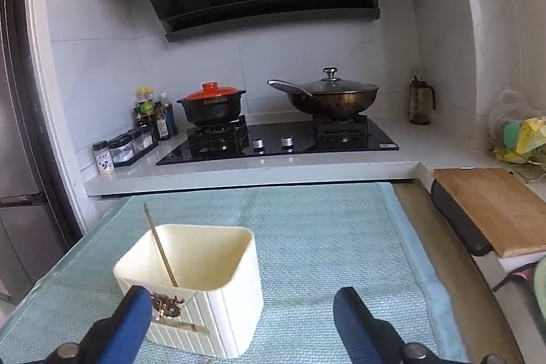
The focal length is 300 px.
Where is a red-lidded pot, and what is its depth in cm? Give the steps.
Location: (211, 105)
Edges: (183, 107), (240, 100)
Size in pixels = √((240 - 183)² + (107 - 100)²) = 57 px
Physical size ≈ 20.3 cm
Depth = focal length × physical size / size in pixels = 300 × 20.3 / 57 = 106.8 cm
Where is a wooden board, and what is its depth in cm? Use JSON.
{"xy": [495, 189], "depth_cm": 45.0}
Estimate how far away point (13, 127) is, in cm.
82.4
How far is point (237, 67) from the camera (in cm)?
121.7
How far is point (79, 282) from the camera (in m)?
0.54
